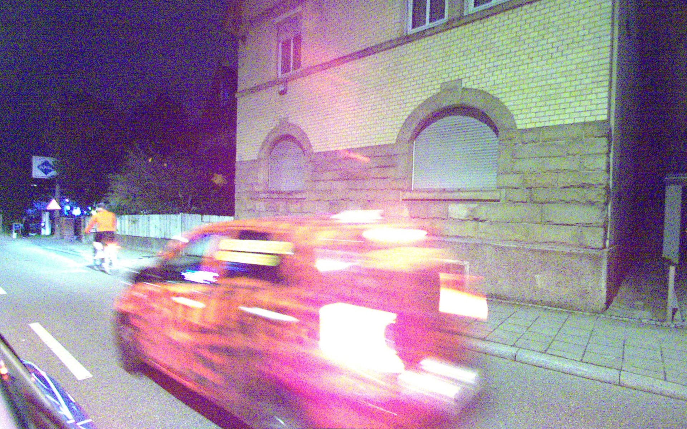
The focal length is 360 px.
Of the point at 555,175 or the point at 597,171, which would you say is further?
the point at 555,175

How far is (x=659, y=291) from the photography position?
6052 millimetres

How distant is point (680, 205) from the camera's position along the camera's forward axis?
30.2 ft

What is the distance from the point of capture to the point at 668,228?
964cm

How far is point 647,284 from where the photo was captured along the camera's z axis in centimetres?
670

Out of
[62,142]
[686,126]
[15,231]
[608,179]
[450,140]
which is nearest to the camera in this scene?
[608,179]

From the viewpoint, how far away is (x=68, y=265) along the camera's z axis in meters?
12.0

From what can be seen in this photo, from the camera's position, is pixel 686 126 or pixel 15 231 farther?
pixel 15 231

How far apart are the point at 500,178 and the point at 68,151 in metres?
31.6

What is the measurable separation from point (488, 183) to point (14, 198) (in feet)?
164

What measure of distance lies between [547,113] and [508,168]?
95 cm

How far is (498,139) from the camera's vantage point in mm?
6081

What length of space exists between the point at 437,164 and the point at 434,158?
4.6 inches

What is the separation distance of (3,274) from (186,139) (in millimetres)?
33134

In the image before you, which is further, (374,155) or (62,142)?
(62,142)

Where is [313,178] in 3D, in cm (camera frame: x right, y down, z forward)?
(-61, -82, 869)

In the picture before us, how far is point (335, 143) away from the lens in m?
8.28

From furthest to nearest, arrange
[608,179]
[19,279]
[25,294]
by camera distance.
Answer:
1. [19,279]
2. [25,294]
3. [608,179]

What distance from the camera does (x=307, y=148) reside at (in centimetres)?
887

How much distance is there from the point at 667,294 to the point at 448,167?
160 inches

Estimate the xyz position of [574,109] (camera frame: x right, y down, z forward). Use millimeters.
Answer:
(3439, -1476, 5198)

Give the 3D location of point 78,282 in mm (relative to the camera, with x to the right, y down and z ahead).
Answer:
(-6190, 1617, 8515)

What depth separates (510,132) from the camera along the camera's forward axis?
18.9 ft
